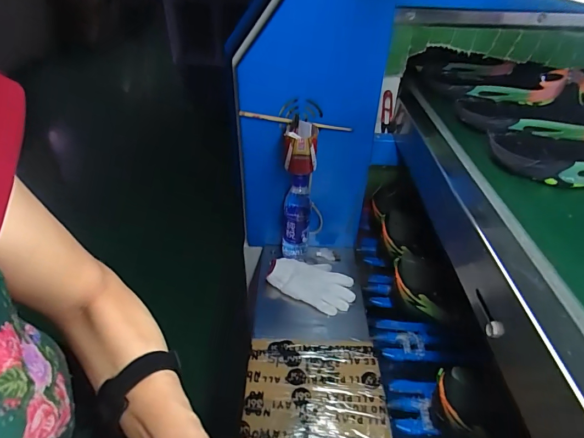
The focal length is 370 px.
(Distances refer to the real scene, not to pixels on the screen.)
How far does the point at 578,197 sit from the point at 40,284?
62.8cm

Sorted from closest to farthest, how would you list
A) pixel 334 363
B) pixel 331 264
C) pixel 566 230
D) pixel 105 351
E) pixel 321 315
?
pixel 105 351
pixel 566 230
pixel 334 363
pixel 321 315
pixel 331 264

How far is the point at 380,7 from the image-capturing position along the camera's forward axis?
26.33 inches

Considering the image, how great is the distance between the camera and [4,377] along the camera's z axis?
0.657ft

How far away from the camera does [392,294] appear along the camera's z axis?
0.871m

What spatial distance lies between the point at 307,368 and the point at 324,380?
3.8 cm

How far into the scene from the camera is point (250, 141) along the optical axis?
2.625ft

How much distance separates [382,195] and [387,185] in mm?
38

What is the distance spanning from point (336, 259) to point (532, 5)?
0.621 metres

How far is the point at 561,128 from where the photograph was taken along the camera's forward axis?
23.55 inches

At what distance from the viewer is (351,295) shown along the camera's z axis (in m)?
0.823

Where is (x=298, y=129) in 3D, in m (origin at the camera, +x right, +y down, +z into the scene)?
(0.013, -0.178, 0.738)

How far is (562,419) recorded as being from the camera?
0.605m

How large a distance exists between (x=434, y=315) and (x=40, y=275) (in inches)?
28.12

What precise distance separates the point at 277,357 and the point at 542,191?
0.517 metres

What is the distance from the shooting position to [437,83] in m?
0.766

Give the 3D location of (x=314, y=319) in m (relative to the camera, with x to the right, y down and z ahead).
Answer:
(0.049, 0.215, 0.799)

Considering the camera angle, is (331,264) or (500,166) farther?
(331,264)

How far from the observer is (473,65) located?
0.861 meters

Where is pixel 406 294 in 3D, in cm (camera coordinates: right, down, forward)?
(24.6, 16.3, 79.8)

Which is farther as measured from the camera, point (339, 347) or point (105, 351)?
point (339, 347)

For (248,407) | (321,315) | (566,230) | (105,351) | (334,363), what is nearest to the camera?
(105,351)

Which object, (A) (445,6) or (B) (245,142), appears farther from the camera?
(B) (245,142)
